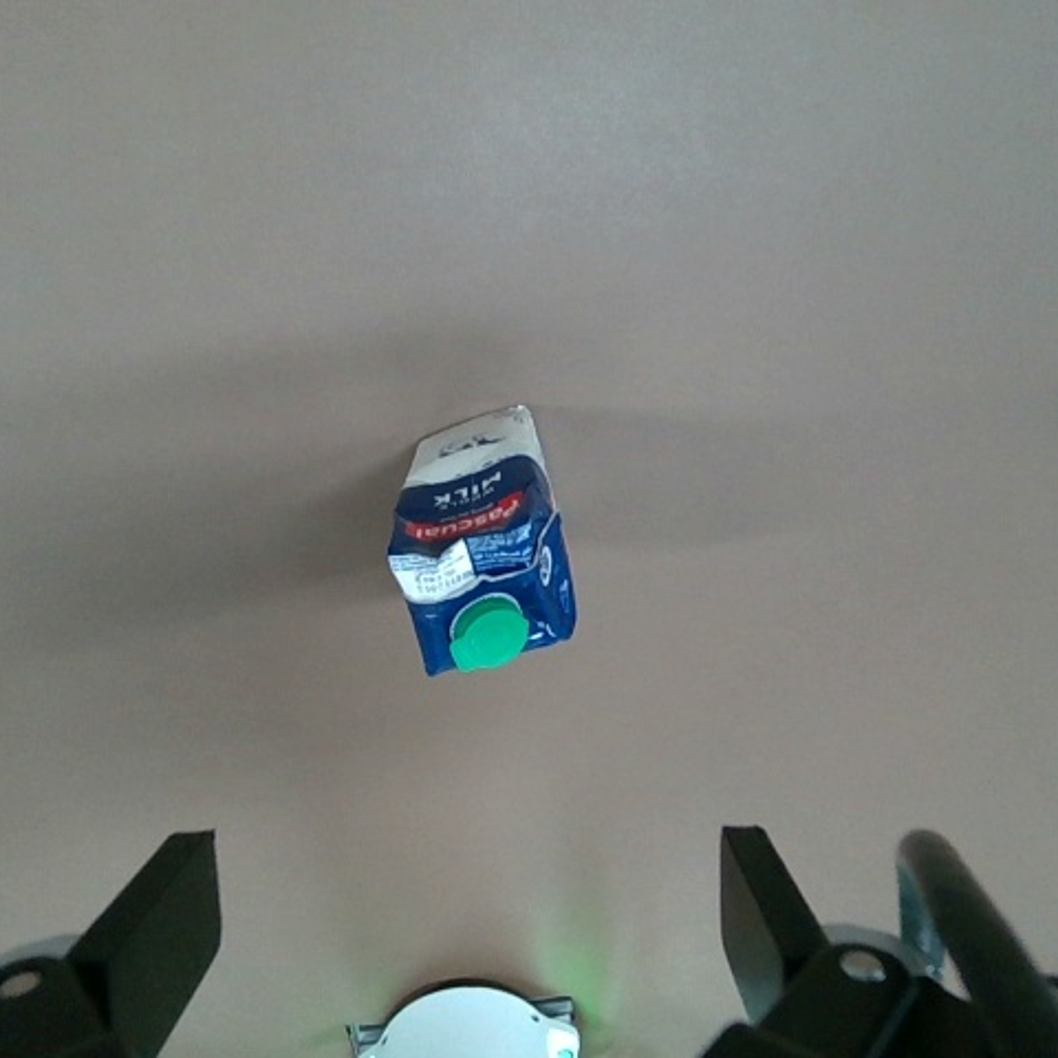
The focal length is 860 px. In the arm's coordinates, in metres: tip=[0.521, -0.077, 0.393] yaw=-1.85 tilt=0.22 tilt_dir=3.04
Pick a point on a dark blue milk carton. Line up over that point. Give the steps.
Dark blue milk carton: pixel (479, 556)
Where the gripper would land: (474, 470)
Offset right in the picture ≈ 0.001 m
Offset up in the picture ≈ -0.015 m
Picture right, in the arm's axes = (cos(yaw), sin(yaw)) = (cos(-1.85), sin(-1.85)) = (-0.276, -0.961)
Picture up, in the arm's axes = (-sin(yaw), cos(yaw)) = (0.961, -0.276)
Move = offset right × picture right + offset up × picture up = 0.001 × (-0.276, -0.961) + (-0.015) × (0.961, -0.276) = (-0.015, 0.003) m
New position = tip + move = (0.521, -0.077) + (-0.015, 0.003) = (0.506, -0.074) m
Length of the move = √((-0.015)² + 0.003²) = 0.015 m
Lined up before the move (within 0.02 m)? 0.015 < 0.02, so yes
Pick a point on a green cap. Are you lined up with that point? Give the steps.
Green cap: pixel (488, 633)
Where the gripper would land: (474, 470)
Offset right in the picture ≈ 0.004 m
Offset up in the picture ≈ -0.049 m
Picture right, in the arm's axes = (cos(yaw), sin(yaw)) = (cos(-1.85), sin(-1.85)) = (-0.276, -0.961)
Picture up, in the arm's axes = (-sin(yaw), cos(yaw)) = (0.961, -0.276)
Move = offset right × picture right + offset up × picture up = 0.004 × (-0.276, -0.961) + (-0.049) × (0.961, -0.276) = (-0.048, 0.010) m
New position = tip + move = (0.521, -0.077) + (-0.048, 0.010) = (0.473, -0.067) m
Length of the move = √((-0.048)² + 0.010²) = 0.049 m
Lined up (within 0.02 m)? 0.049 ≥ 0.02, so no
